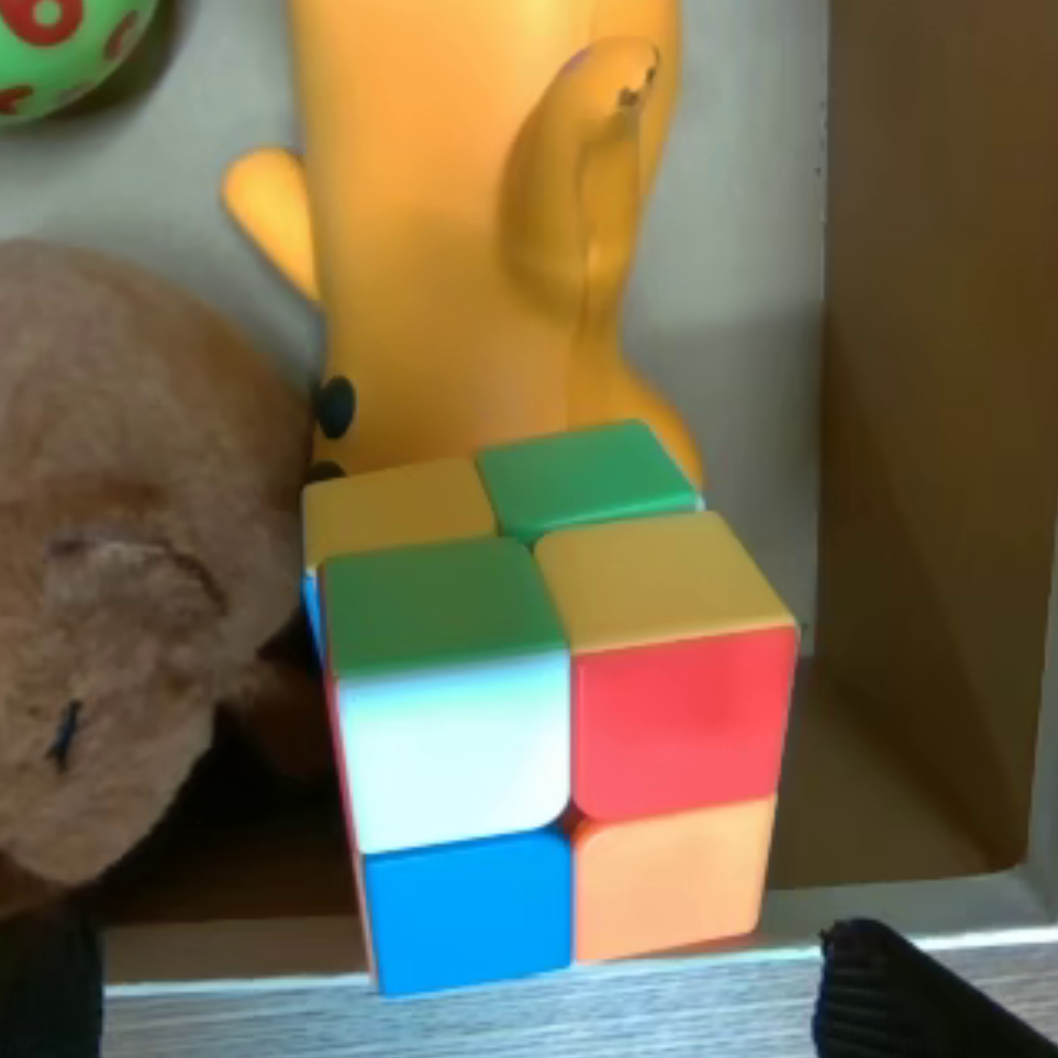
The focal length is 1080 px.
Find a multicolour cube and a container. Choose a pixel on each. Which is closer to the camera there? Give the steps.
Multicolour cube: at (548, 614), depth: about 11.4 cm
Container: at (894, 281), depth: about 17.9 cm
Depths: 11.4 < 17.9
Closer to the camera: multicolour cube
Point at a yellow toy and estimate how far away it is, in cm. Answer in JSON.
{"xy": [482, 87], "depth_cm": 14.5}
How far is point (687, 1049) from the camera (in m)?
0.263
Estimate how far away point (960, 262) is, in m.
0.153
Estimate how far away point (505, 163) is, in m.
0.145
